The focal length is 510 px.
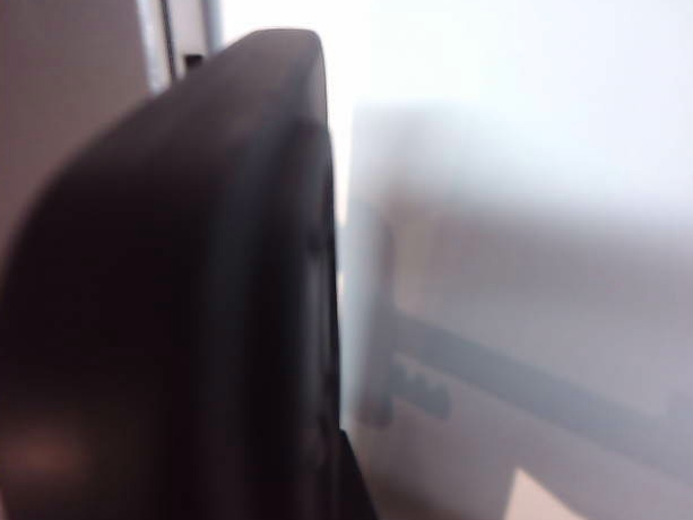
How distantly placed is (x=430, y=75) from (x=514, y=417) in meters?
0.076

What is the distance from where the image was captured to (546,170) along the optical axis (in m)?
0.094

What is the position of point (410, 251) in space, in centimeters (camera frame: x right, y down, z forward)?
(1.5, -0.2, 11.8)

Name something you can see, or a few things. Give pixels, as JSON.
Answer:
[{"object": "phone", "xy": [172, 302]}]

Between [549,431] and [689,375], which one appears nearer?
[689,375]

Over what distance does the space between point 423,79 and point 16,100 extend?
135mm

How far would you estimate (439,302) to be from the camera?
0.117 metres

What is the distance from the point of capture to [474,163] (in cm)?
10.2

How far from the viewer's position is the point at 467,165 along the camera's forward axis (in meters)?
0.103

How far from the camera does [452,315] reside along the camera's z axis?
4.55 inches

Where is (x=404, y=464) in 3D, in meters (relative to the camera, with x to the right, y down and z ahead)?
(0.016, 0.056, 0.141)

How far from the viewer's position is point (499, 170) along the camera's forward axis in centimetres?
9.9

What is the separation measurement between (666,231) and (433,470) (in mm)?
84

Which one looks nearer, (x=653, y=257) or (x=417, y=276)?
(x=653, y=257)

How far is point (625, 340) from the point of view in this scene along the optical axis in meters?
0.094

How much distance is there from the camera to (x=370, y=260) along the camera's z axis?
12.6 centimetres

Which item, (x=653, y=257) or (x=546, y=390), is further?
(x=546, y=390)

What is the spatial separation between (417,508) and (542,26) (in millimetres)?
123
